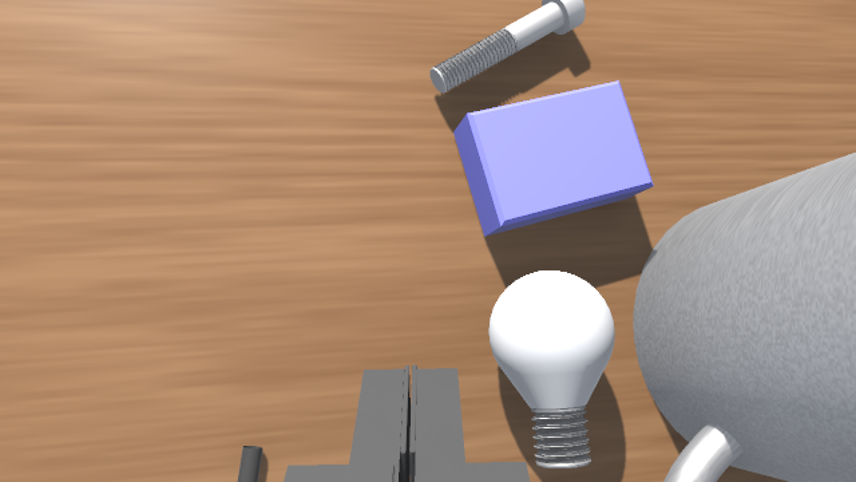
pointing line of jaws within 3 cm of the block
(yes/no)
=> No.
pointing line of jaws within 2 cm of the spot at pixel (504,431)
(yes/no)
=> No.
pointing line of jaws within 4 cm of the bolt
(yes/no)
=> No.
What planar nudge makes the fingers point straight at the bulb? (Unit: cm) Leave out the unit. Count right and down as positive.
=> +3.3, -1.1
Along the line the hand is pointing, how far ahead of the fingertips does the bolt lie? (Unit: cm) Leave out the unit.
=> 6.1
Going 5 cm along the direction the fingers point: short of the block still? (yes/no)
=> No.
